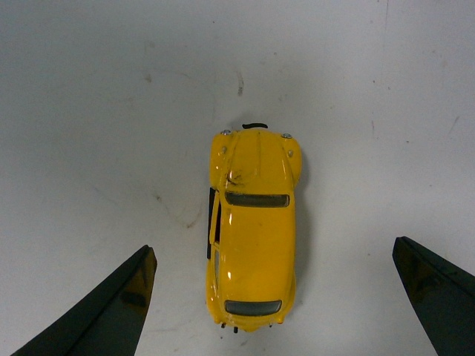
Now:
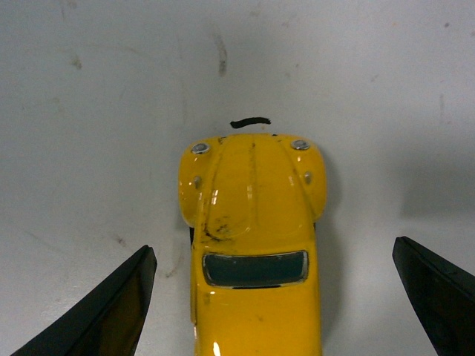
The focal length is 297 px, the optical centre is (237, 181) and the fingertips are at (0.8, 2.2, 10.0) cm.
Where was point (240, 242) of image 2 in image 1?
[248, 186]
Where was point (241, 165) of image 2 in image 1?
[251, 142]
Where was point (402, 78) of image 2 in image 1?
[349, 108]
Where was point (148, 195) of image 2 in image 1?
[182, 167]
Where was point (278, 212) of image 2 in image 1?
[272, 169]
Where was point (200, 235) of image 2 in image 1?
[224, 181]
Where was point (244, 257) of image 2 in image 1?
[250, 195]
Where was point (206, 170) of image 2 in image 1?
[230, 143]
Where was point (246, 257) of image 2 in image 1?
[252, 194]
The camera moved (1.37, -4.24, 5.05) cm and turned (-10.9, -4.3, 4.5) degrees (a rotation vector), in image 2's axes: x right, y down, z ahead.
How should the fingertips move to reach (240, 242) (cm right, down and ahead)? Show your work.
In image 1: (248, 186)
Lens distortion: small
Without the rotation = (248, 186) rotated by (10.9, 4.3, -4.5) degrees = (269, 127)
Disparity in y = 127 - 242 = -115 px
Pixels from centre = 127 - 181 = -54 px
Depth = (focal length * move down - pixels from centre * move ahead) / disparity = (297 * (-4.24) - (-54) * 5.05) / (-115) = (-1259.28 - (-272.7)) / (-115) = -986.58 / (-115) = 8.6 cm
Right of the camera = (x - centre x) * depth / focal length = (240 - 237) * 8.6 / 297 = 0.1 cm
Down from the camera = (y - centre y) * depth / focal length = (242 - 181) * 8.6 / 297 = 1.8 cm
From the fingertips = (right, down, depth) - fingertips = (0.1, 1.8, 8.6) - (0.8, 2.2, 10.0) = (-0.7, -0.4, -1.4) cm
Between the fingers? maybe
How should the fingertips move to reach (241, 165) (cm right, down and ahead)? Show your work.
In image 1: (251, 142)
Lens distortion: small
Without the rotation = (251, 142) rotated by (10.9, 4.3, -4.5) degrees = (269, 80)
Disparity in y = 80 - 165 = -85 px
Pixels from centre = 80 - 181 = -101 px
Depth = (focal length * move down - pixels from centre * move ahead) / disparity = (297 * (-4.24) - (-101) * 5.05) / (-85) = (-1259.28 - (-510.05)) / (-85) = -749.23 / (-85) = 8.8 cm
Right of the camera = (x - centre x) * depth / focal length = (241 - 237) * 8.8 / 297 = 0.1 cm
Down from the camera = (y - centre y) * depth / focal length = (165 - 181) * 8.8 / 297 = -0.5 cm
From the fingertips = (right, down, depth) - fingertips = (0.1, -0.5, 8.8) - (0.8, 2.2, 10.0) = (-0.7, -2.7, -1.2) cm
Between the fingers? no
